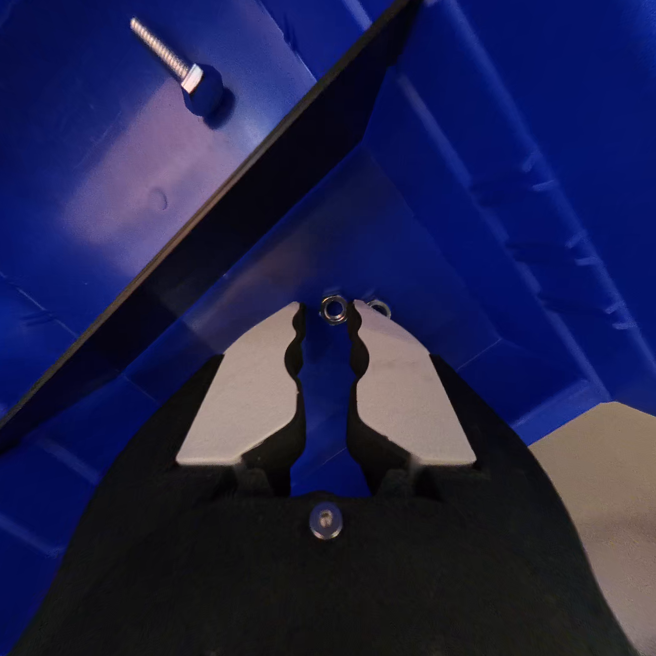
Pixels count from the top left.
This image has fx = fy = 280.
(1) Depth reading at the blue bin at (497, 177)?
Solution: 3 inches
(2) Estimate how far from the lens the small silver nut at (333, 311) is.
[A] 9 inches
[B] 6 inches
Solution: B
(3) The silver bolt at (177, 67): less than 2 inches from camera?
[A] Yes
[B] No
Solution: B
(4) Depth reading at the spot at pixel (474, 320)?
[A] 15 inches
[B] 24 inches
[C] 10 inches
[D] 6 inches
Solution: D
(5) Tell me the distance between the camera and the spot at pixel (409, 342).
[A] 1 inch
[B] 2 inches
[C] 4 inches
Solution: C
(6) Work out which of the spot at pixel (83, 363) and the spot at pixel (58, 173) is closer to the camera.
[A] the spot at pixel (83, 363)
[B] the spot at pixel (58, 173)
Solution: A
